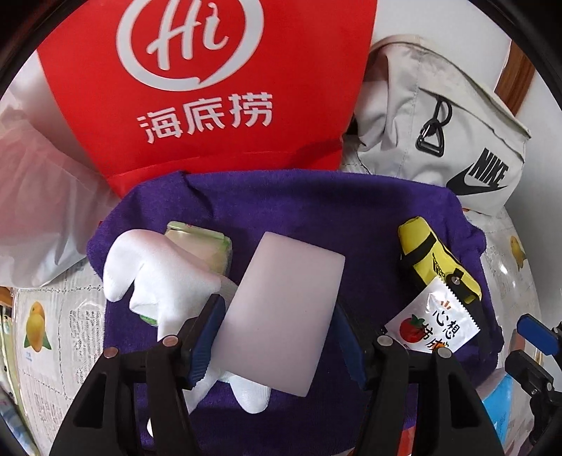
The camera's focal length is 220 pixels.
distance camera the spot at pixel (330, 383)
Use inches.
5.0

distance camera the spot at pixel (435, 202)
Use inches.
7.2

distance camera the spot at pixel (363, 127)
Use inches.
7.5

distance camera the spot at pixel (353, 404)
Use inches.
4.7

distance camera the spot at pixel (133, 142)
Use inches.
4.9

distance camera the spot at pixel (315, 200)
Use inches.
7.5

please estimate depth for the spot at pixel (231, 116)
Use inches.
5.0

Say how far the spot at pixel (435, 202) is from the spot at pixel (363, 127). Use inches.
4.4

